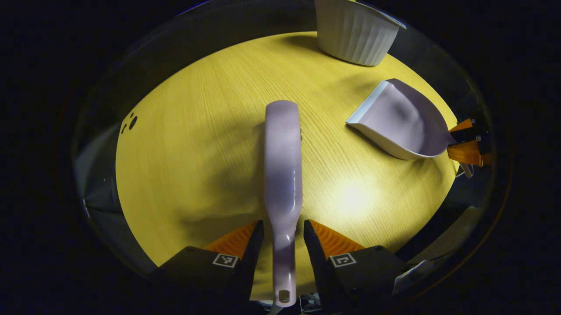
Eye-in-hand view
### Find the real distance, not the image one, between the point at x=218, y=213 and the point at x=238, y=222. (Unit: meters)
0.031 metres.

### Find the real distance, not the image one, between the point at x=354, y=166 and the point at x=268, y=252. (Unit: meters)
0.172 metres.

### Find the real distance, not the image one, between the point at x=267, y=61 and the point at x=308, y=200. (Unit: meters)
0.305 metres.

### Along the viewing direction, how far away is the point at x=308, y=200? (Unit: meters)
0.160 metres.

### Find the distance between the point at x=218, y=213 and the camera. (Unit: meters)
0.160 metres.

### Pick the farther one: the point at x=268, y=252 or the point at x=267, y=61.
The point at x=267, y=61.

